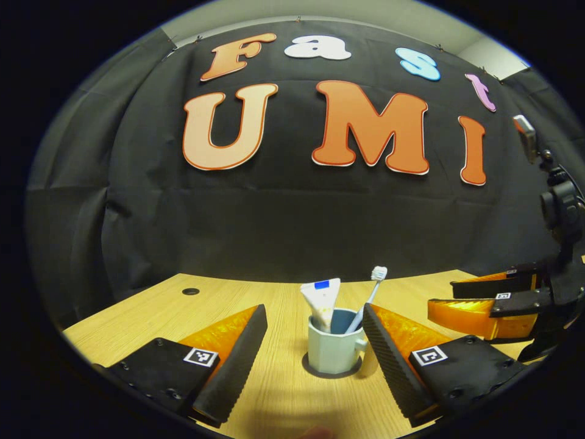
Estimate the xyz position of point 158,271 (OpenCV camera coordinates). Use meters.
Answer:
(-0.504, 0.207, 0.573)

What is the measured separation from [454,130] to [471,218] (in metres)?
0.383

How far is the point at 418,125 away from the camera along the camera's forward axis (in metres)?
0.454

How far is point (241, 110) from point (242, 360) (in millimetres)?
608

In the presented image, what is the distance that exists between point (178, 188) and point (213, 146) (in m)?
0.178

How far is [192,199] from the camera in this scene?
524mm

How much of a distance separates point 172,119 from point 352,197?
65.8 centimetres

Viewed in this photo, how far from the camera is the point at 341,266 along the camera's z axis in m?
0.547

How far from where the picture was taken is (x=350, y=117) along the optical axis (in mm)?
465

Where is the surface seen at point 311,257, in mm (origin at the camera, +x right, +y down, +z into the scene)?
(54, 123, 544)

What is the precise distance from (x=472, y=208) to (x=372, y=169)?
1.508ft

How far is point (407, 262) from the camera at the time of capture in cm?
53.9

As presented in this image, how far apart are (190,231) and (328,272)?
441 mm

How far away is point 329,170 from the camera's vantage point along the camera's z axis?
498 mm

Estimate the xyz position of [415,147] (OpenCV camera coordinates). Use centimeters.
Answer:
(36.5, -25.3, 46.7)

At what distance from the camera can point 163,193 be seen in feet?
1.723

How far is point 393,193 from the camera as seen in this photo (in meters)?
0.500

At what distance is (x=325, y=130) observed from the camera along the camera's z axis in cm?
47.6
